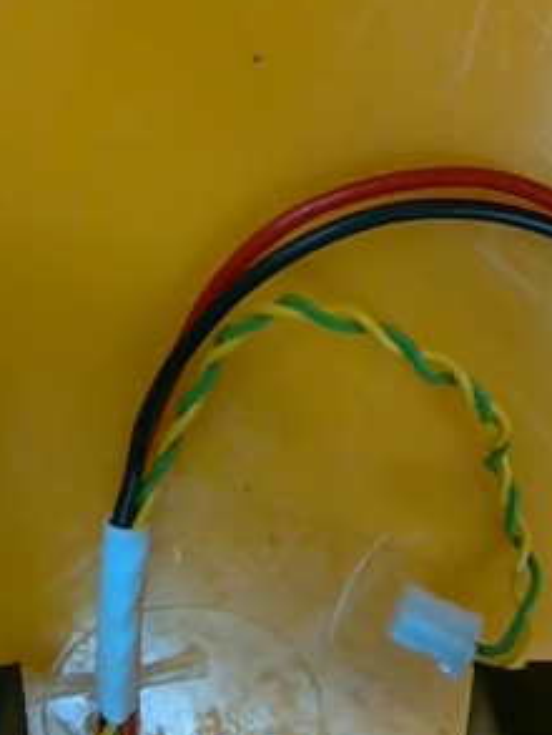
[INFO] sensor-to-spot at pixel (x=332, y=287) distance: 0.097 m
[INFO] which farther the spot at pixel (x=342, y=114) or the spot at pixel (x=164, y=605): the spot at pixel (x=164, y=605)
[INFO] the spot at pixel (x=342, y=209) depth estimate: 0.094 m
